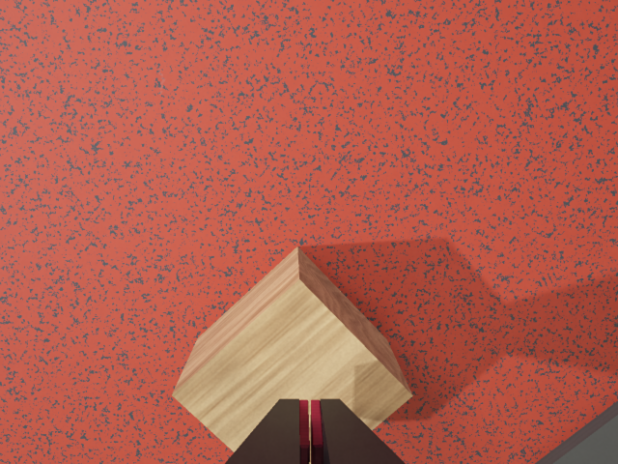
Prompt: what's the real distance the block at (x=289, y=356) to the surface at (x=404, y=316)
No need to be exact. Use a full sentence.
Response: Measured point to point, the block at (x=289, y=356) and the surface at (x=404, y=316) are 60 millimeters apart.

Prompt: Is the separation between the block at (x=289, y=356) and the camera under 70 millimeters?
Response: No

Prompt: Need depth of the surface at (x=508, y=354) from the camera. No need to be exact. Use a full sentence.
Response: The distance between the camera and the surface at (x=508, y=354) comes out to 194 millimeters.

